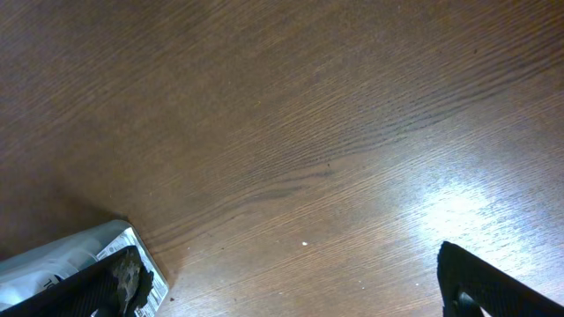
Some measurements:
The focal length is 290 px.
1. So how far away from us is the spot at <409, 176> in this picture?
11.0 in
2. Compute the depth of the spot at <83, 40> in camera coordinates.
10.6 in
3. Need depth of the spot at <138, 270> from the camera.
3.3 in
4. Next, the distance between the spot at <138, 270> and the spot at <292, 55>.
8.7 in
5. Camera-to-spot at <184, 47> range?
10.4 in
